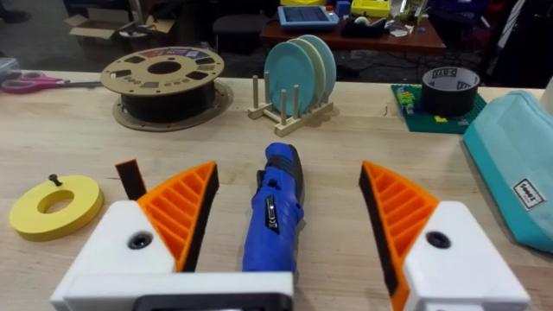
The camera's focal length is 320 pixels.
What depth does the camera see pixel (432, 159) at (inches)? Around 18 inches.
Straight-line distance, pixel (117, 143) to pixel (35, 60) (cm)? My estimate is 344 centimetres.
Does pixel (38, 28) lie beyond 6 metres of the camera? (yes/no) no
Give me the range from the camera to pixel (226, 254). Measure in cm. It's 33 centimetres away.
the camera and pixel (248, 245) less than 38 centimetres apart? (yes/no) yes
